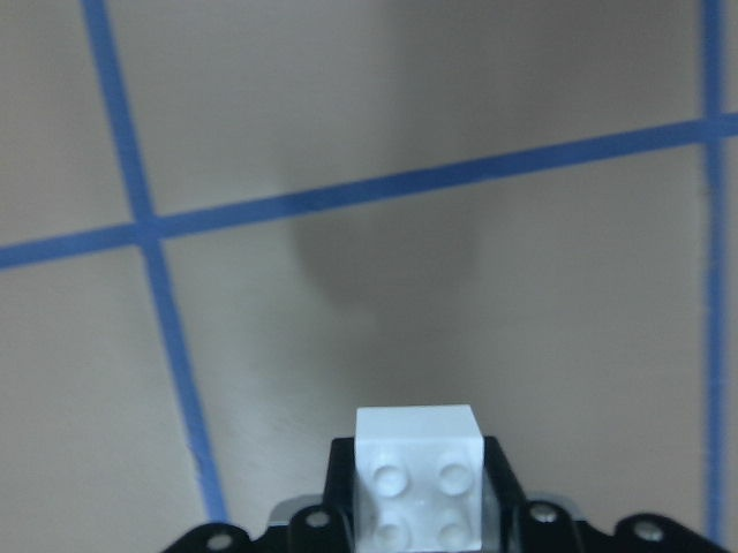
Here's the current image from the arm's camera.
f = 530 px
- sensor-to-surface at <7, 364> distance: 0.243 m
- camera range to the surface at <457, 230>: 0.234 m
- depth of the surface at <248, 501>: 0.261 m
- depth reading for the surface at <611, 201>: 0.233 m
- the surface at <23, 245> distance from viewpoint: 0.231 m
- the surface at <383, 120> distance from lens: 0.224 m
